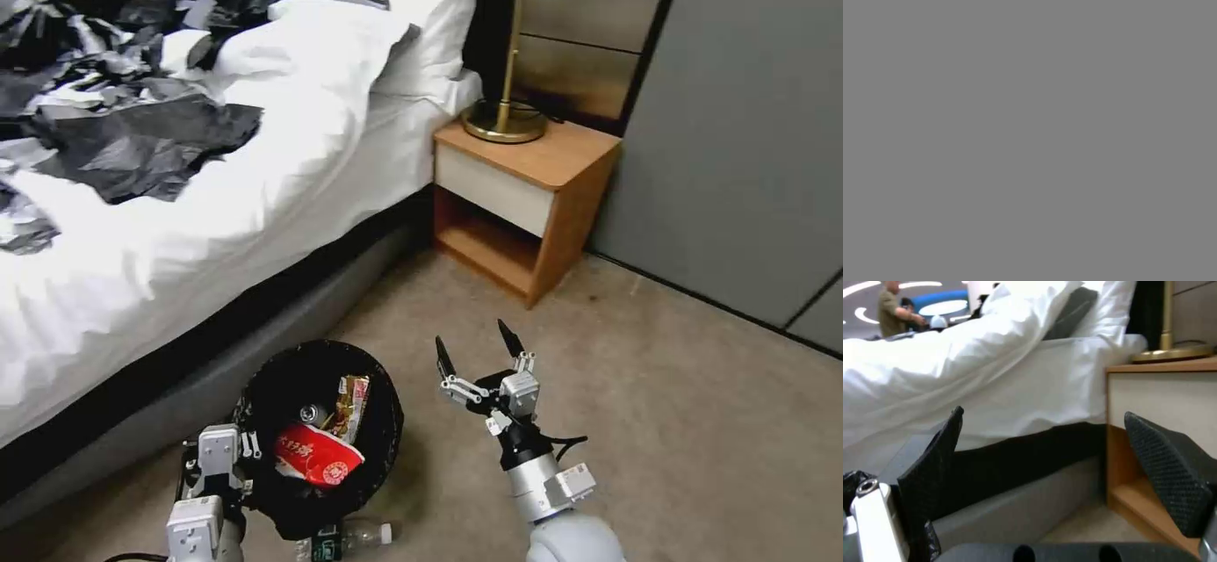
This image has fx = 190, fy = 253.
The point at <851, 380> is how far from the camera?
Answer:
About 34.5 centimetres
The bed at <1000, 381> is how far from the camera?
Answer:
About 47.3 centimetres
The point at <981, 506> is how far from the camera?
Answer:
About 49.1 centimetres
The point at <1011, 367> is how far from the camera?
Answer:
About 47.6 centimetres
The point at <1124, 384> is how far from the camera?
Answer:
About 55.8 centimetres
